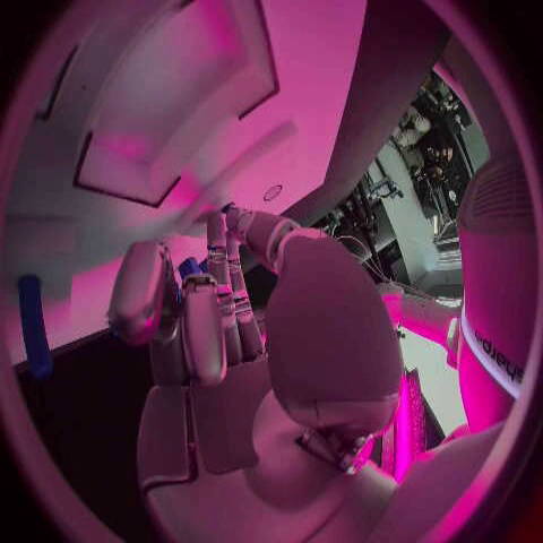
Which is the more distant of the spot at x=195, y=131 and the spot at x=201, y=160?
the spot at x=201, y=160
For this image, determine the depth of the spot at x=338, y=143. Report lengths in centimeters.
14.2cm
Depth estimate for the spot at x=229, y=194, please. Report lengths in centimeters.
11.3cm
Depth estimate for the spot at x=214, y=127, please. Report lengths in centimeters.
4.7cm
